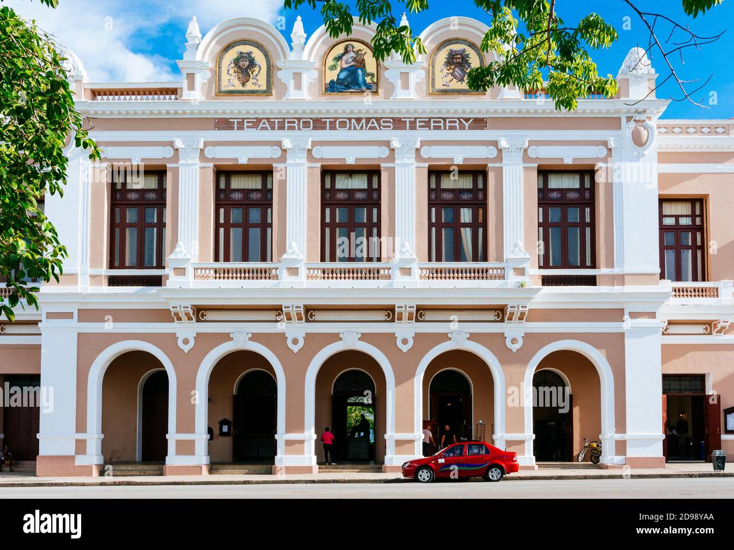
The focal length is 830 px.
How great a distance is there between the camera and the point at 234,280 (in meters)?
25.6

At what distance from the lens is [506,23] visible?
12.4m

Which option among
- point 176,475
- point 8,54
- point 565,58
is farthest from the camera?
point 176,475

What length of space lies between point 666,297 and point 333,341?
404 inches

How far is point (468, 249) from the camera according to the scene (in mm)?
26916

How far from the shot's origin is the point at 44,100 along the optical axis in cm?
1456

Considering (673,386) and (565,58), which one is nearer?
(565,58)

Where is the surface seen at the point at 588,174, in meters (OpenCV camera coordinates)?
(7.14, -3.26, 26.89)

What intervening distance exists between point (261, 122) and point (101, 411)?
10389 mm

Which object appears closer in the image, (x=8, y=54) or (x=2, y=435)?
(x=8, y=54)

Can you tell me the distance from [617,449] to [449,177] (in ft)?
32.6

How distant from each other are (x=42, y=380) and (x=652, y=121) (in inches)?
816

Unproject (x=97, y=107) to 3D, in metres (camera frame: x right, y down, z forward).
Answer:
(-8.50, -5.30, 26.36)

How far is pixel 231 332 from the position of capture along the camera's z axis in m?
25.9

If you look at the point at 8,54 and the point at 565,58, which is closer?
the point at 565,58

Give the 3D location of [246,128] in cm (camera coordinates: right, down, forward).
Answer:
(-383, -466, 2655)

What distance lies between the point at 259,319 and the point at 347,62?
8636mm

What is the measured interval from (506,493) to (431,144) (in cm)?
1217

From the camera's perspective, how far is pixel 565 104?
1218 cm

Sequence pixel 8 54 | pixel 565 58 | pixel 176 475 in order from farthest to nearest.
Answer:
pixel 176 475 > pixel 8 54 > pixel 565 58

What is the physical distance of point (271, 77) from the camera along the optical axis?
26724 mm

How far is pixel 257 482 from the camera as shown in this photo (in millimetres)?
23755

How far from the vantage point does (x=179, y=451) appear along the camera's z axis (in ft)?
83.3
